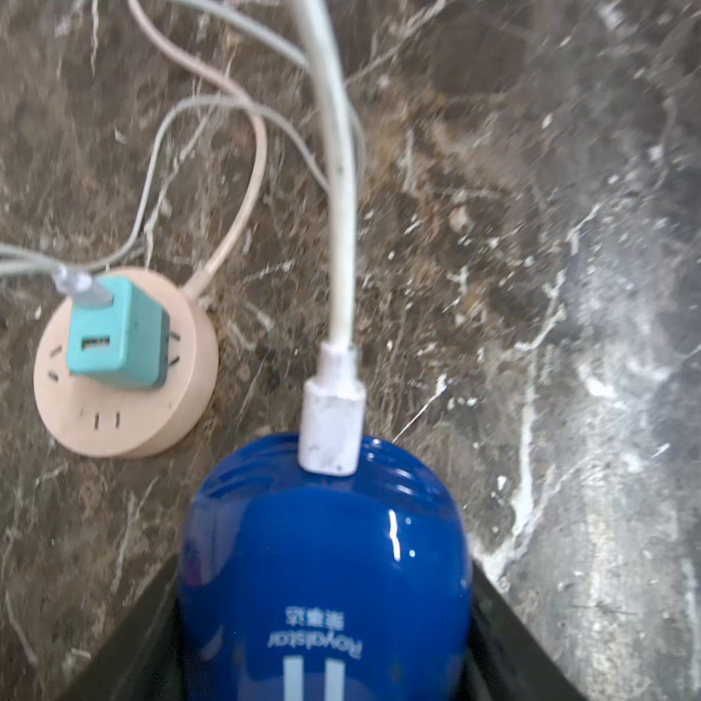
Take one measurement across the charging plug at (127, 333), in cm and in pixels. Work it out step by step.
True size ≈ 4.5 cm
Edges: (69, 328), (169, 338)
Apparent size = √((169 − 69)² + (338 − 328)²) = 100 px
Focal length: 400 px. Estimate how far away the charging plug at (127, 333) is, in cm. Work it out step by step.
Depth = focal length × true size ÷ apparent size = 400 × 4.5 ÷ 100 = 18.0 cm
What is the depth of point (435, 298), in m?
0.224
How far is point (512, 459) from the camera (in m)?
0.197
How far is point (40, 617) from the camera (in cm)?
22.3
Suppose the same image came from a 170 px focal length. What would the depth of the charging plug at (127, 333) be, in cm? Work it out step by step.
Depth = focal length × true size ÷ apparent size = 170 × 4.5 ÷ 100 = 7.7 cm
